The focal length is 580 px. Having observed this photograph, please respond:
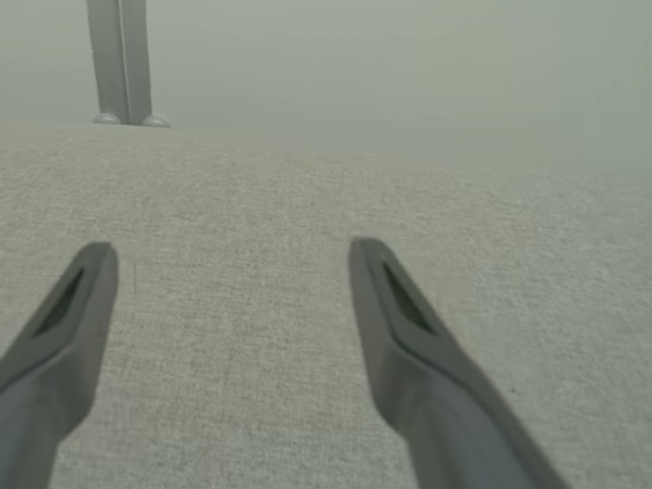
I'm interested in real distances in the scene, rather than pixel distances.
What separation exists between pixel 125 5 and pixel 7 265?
0.49 metres

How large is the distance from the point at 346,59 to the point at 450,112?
5.58 inches

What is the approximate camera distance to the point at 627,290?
1.047 ft

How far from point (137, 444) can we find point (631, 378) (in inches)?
7.93

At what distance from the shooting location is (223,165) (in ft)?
1.24

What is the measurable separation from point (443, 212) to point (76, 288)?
0.945ft

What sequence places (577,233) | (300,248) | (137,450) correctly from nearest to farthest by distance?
(137,450) < (300,248) < (577,233)

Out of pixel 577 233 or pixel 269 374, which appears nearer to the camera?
pixel 269 374

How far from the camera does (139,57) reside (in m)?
0.69

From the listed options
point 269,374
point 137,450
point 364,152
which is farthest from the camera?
point 364,152

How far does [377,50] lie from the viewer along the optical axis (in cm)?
68.3

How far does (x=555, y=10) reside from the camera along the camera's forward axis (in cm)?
66.2

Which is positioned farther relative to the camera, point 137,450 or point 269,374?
point 269,374

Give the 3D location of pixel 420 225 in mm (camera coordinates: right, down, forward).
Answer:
(51, -10, 340)

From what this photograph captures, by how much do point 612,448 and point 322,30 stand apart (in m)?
0.55

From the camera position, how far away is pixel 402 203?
36.0cm

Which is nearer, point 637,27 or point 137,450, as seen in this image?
point 137,450

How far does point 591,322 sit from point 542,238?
6.7 centimetres

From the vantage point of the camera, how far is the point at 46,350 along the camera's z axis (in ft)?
0.25

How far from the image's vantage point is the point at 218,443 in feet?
0.69

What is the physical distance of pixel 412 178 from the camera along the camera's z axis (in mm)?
390

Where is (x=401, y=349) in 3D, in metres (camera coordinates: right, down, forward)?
(0.010, 0.015, 0.087)

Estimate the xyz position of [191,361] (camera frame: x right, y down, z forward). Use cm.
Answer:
(-5.5, 4.9, 23.6)
